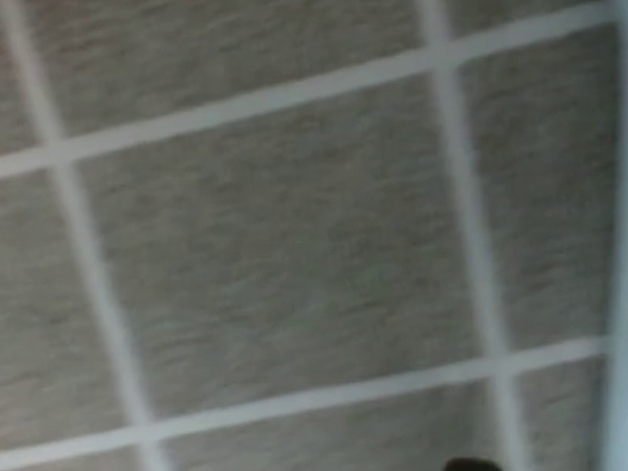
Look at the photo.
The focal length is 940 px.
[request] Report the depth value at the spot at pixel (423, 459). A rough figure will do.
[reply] 0.13 m from the camera.
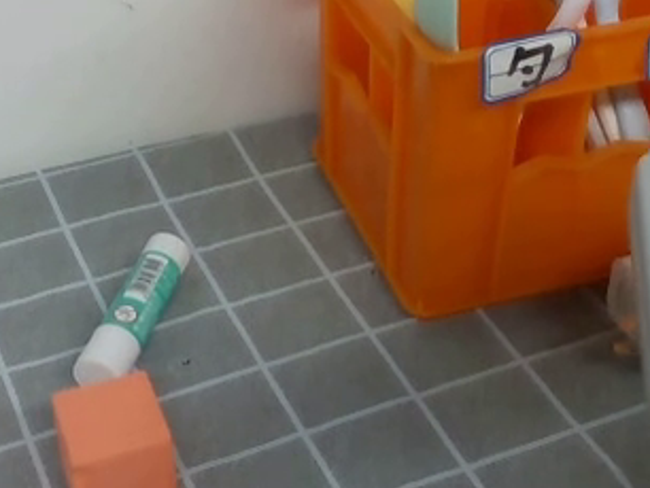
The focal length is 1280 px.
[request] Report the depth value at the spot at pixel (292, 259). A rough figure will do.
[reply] 0.59 m from the camera.
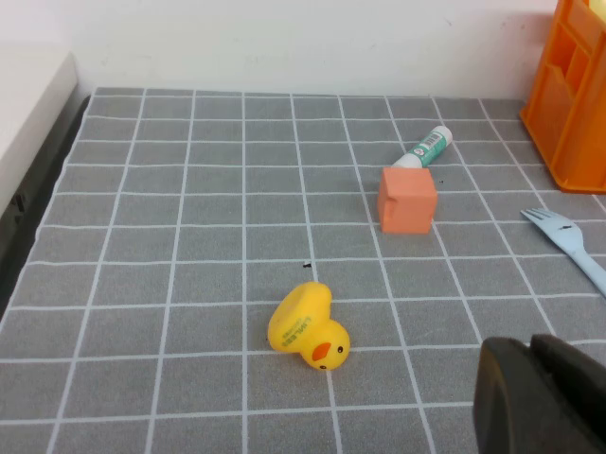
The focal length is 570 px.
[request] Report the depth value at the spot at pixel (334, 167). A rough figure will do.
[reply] 0.51 m from the camera.
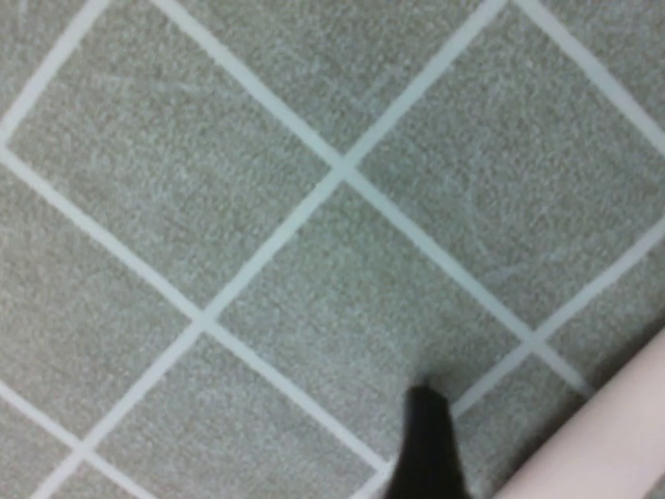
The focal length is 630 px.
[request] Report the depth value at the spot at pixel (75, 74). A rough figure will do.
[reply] 0.11 m from the camera.
